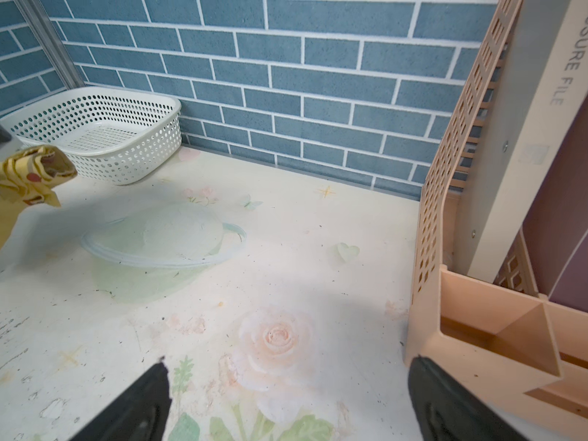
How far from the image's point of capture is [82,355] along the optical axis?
28.6 cm

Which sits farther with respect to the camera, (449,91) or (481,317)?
(449,91)

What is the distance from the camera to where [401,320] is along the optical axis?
317mm

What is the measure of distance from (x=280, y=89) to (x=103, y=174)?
38.4cm

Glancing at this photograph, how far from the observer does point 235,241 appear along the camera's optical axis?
40.9 cm

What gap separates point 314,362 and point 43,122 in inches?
30.51

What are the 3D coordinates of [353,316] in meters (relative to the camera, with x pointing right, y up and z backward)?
(0.076, -0.116, -0.321)

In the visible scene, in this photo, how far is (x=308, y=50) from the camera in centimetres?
41.4

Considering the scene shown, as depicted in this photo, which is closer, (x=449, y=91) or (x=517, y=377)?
(x=517, y=377)

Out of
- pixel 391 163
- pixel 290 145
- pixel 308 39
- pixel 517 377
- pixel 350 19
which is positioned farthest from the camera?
pixel 290 145

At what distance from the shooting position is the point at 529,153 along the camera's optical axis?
174 mm

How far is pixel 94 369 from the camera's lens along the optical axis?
0.904 ft

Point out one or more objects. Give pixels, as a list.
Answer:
- tan file rack (463, 343)

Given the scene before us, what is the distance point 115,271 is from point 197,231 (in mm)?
134

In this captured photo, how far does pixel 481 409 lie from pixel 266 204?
1.377 feet

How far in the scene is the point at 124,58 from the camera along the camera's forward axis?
0.569 m

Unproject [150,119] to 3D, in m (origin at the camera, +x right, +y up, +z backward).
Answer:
(-0.371, 0.241, -0.628)

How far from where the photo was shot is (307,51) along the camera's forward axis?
1.364 feet
